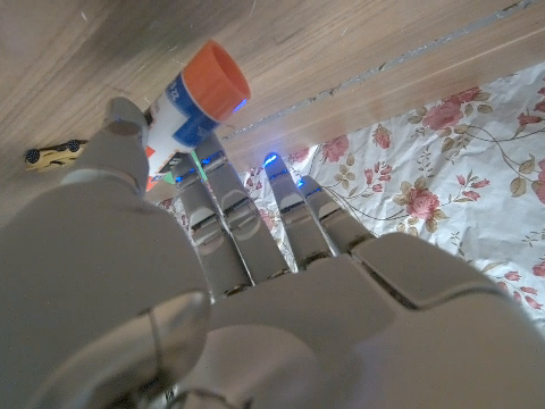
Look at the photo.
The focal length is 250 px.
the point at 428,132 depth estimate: 0.486 meters
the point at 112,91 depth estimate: 0.209 meters
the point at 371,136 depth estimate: 0.540 meters
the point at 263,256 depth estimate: 0.107 meters
